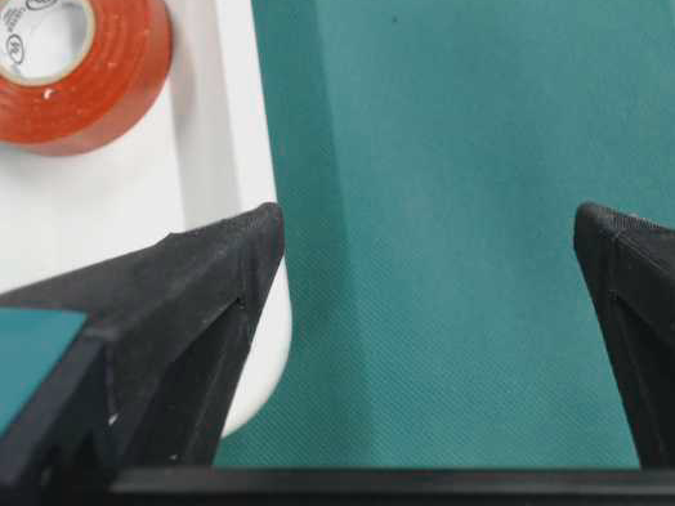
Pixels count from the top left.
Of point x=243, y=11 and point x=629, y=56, point x=243, y=11 is higher.
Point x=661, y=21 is 0.0 cm above the work surface.
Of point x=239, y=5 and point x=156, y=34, point x=156, y=34 is lower.
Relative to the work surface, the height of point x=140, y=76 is 1.8 cm.
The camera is 25.4 cm above the work surface.
